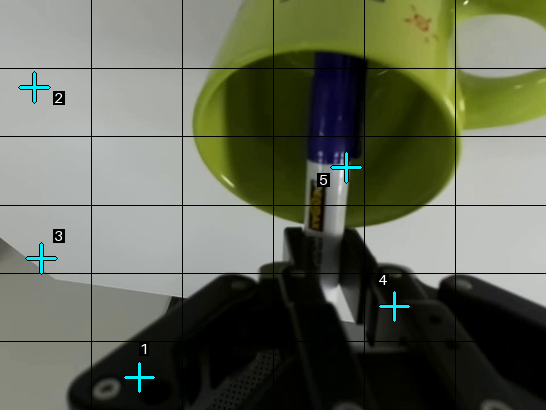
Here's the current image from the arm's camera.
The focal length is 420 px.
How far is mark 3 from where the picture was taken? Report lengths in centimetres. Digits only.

56.2

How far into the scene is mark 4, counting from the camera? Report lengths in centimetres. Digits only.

11.2

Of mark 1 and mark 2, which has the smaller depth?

mark 1

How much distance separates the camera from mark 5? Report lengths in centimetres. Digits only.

14.9

